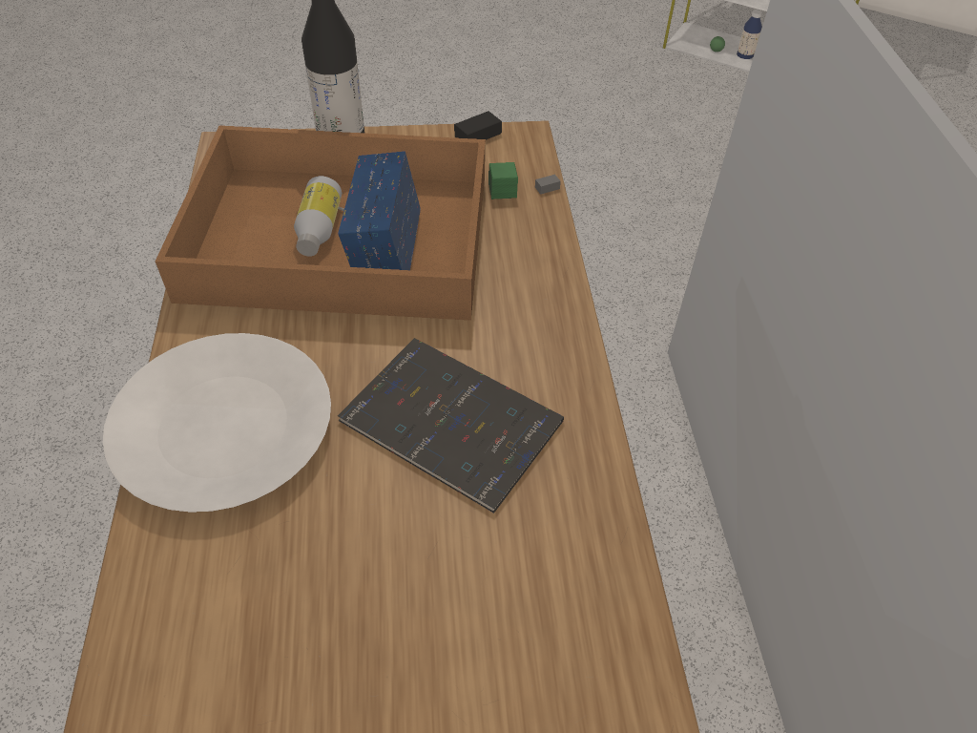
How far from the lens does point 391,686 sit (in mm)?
767

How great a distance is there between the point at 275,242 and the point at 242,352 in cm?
21.8

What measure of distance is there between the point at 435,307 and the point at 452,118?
159.2 cm

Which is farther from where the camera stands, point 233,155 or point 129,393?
point 233,155

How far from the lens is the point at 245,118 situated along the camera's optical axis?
247.2cm

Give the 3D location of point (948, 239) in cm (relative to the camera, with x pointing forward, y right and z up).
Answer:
(87.2, 49.3, 13.7)

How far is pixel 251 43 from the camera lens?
108.64 inches

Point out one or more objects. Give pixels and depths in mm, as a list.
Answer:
- bottle (317, 214): 1125 mm
- box (479, 127): 1319 mm

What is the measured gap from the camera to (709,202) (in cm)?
226.3

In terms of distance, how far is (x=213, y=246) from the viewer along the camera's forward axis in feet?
3.78

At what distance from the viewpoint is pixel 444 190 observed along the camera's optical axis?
1.25 metres

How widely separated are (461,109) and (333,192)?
1.48m

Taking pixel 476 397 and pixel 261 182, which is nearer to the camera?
pixel 476 397

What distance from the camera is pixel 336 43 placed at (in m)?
1.15

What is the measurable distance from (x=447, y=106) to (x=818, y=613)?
1879 millimetres

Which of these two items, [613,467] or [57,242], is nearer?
[613,467]

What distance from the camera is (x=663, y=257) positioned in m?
2.11

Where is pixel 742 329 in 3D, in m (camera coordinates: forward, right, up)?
(1.447, 0.452, 0.065)
